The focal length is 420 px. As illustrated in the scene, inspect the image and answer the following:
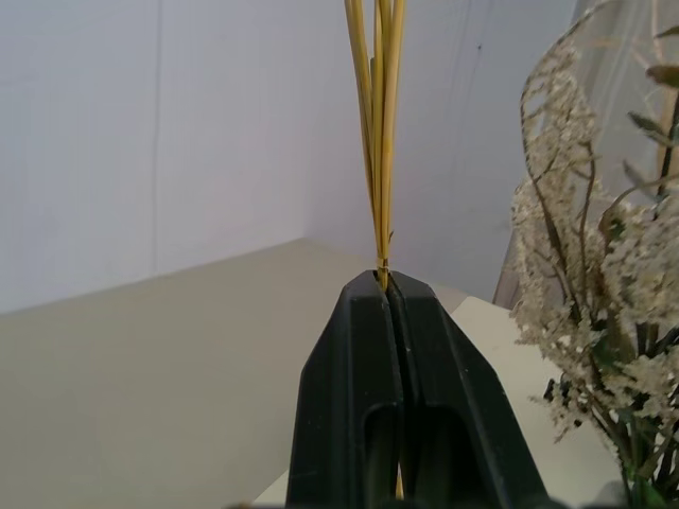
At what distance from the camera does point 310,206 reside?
2.995 feet

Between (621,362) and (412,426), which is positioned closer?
(412,426)

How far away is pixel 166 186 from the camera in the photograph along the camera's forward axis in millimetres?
606

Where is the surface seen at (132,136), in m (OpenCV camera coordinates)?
(-0.271, -0.156, 0.544)

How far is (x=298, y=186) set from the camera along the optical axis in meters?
0.862

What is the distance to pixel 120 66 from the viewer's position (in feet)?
1.665

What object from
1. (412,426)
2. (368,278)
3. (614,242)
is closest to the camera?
(412,426)

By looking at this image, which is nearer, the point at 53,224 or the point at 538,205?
the point at 538,205

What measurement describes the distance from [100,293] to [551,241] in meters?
0.589

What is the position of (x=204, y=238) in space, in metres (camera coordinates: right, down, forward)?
(-0.223, -0.029, 0.694)

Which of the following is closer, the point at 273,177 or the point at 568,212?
the point at 568,212

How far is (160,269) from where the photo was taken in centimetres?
63.9

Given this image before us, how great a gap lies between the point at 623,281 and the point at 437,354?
0.421 feet

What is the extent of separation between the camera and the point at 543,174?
17.2 centimetres

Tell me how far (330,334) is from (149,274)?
62.0 cm

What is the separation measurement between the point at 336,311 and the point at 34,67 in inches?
20.64

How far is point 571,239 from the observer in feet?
0.563

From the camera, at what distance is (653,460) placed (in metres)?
0.165

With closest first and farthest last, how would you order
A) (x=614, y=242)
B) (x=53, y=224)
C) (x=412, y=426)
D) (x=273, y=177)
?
1. (x=412, y=426)
2. (x=614, y=242)
3. (x=53, y=224)
4. (x=273, y=177)

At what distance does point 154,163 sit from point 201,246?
0.162 metres

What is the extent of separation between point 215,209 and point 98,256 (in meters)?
0.202

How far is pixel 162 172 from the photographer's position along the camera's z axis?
596 millimetres

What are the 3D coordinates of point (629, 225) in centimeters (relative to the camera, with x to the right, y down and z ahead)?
(10.8, -1.1, 15.3)
